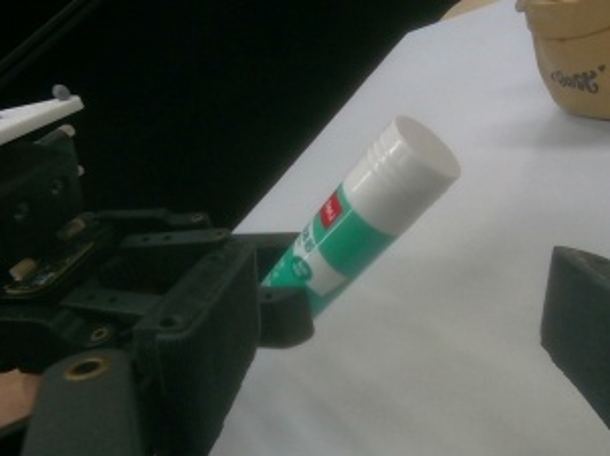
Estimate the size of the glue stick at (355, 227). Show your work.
Actual size ≈ 6.4 cm
Edge pixels: (305, 285), (435, 136)
Size in pixels = √((435 − 305)² + (285 − 136)²) = 198 px
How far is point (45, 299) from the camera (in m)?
0.15
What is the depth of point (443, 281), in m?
0.25
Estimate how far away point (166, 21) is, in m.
1.02
